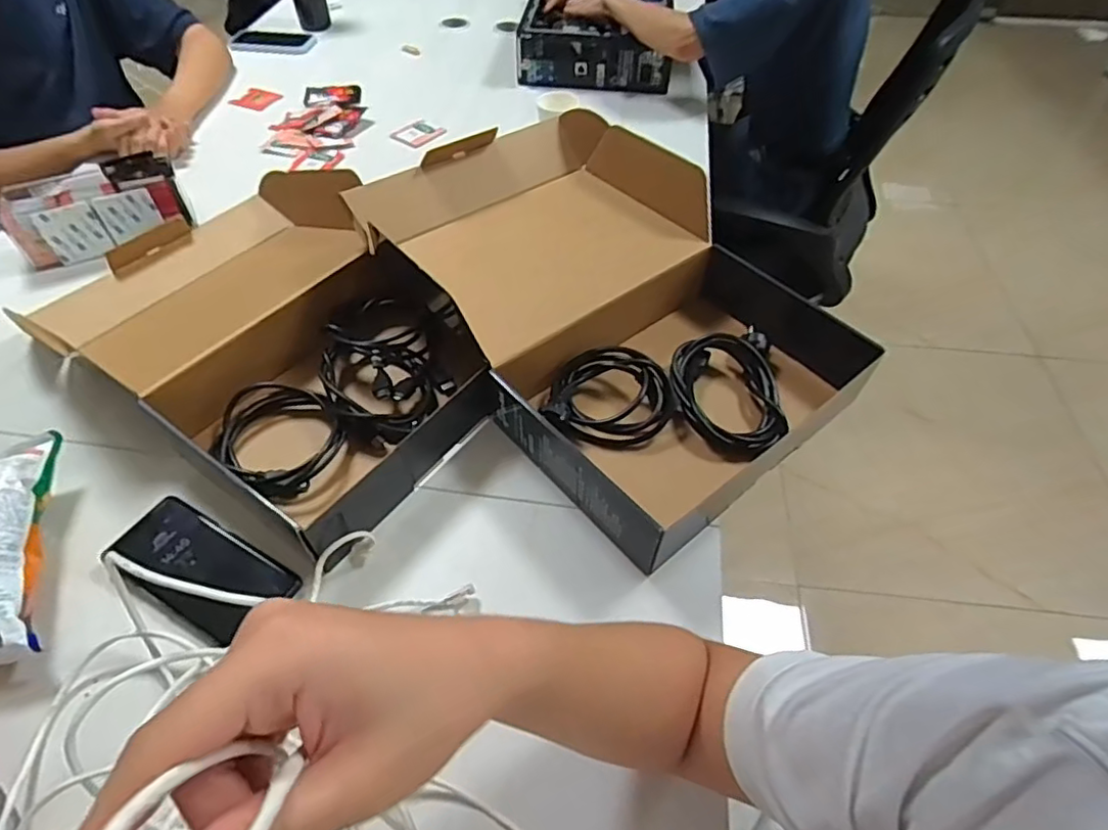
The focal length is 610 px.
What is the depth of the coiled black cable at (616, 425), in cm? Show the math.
Edges: (541, 408), (675, 407)
Real size ≈ 14.3 cm
Apparent size = √((675 - 541)² + (408 - 407)²) = 134 px
Distance = focal length × real size / apparent size = 610 × 14.3 / 134 = 65.1 cm
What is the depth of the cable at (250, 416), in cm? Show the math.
Edges: (233, 396), (324, 469)
Real size ≈ 11.8 cm
Apparent size = √((324 - 233)² + (469 - 396)²) = 117 px
Distance = focal length × real size / apparent size = 610 × 11.8 / 117 = 61.5 cm
